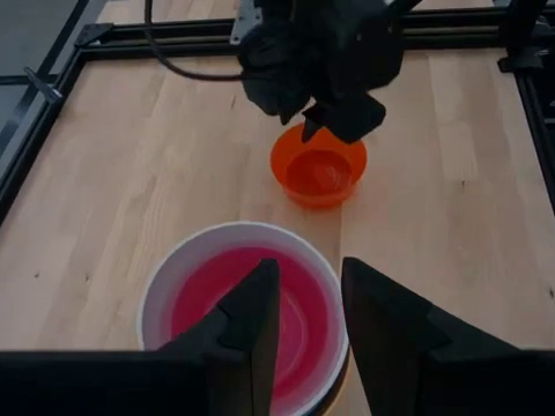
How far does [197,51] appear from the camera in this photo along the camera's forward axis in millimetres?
658

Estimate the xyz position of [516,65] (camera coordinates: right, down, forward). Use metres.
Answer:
(0.358, -0.214, 0.554)

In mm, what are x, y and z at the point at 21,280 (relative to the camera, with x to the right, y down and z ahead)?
(-329, 93, 478)

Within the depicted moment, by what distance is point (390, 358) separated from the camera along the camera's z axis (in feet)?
0.236

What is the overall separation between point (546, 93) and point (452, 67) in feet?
0.686

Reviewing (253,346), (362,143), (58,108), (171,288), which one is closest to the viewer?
(253,346)

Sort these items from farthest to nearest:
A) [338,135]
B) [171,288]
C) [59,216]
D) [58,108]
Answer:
[58,108], [59,216], [338,135], [171,288]

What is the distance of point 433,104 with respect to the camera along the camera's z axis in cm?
54.4

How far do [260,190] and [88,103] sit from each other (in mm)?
361

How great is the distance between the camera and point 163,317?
27.9 centimetres

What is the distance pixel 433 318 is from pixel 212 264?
0.258 meters

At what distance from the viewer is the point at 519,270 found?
1.341ft

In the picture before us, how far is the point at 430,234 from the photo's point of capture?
0.443 m

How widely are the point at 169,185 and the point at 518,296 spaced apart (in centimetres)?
44.9

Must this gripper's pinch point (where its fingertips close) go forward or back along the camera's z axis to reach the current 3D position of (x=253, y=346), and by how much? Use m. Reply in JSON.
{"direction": "back", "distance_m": 0.049}

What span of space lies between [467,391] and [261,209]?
17.40 inches

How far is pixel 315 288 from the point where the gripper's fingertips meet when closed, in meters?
0.191

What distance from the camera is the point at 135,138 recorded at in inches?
22.82

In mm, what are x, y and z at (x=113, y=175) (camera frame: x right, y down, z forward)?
(-239, -48, 548)

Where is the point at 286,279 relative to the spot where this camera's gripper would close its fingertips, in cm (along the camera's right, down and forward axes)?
(-0.4, 3.9, 20.1)

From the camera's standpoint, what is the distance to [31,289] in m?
0.469

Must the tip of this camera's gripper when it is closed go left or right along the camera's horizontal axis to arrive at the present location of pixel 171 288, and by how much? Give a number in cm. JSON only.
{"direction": "left", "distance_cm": 9.3}

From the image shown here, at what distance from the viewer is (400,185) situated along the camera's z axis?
0.481 metres

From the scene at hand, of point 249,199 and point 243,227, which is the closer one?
point 243,227

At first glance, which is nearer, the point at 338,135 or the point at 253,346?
the point at 253,346

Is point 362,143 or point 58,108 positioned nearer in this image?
point 362,143

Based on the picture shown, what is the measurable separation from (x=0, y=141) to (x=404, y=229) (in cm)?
190.6
